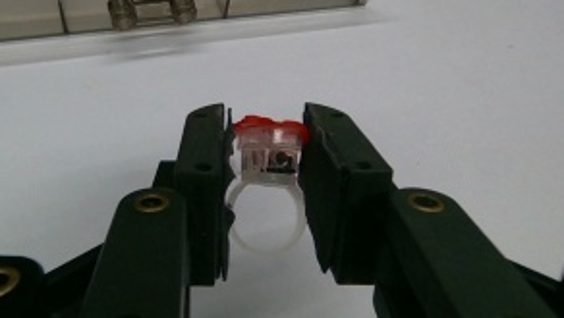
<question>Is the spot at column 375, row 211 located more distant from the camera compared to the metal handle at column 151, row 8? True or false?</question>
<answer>False</answer>
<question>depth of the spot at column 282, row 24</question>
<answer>20.2 cm</answer>
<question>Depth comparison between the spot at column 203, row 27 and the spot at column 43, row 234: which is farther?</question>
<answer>The spot at column 203, row 27</answer>
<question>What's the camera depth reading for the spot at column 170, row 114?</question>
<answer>16.0 cm</answer>
